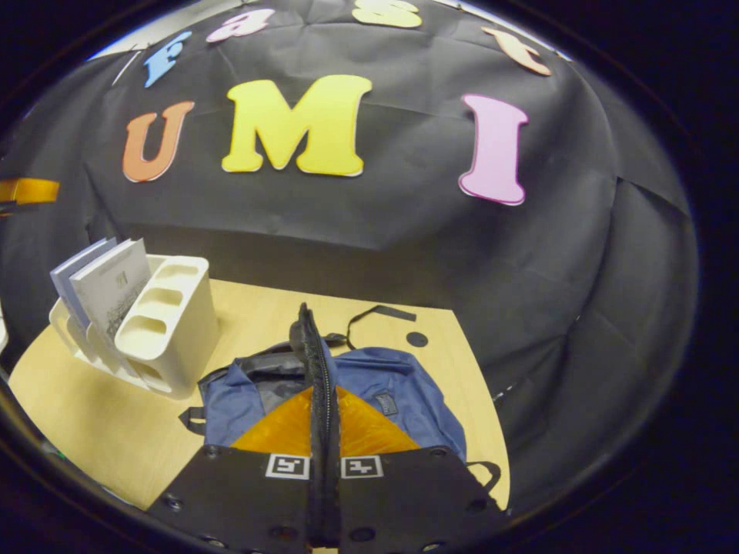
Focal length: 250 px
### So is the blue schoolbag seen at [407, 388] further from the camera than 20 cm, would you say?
yes

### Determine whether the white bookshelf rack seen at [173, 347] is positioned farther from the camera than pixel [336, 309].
no

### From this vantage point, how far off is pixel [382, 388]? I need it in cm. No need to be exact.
39 cm

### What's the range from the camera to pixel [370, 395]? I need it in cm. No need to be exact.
38 cm

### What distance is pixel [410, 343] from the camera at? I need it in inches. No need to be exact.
23 in

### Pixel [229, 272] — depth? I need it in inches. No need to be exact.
27 in

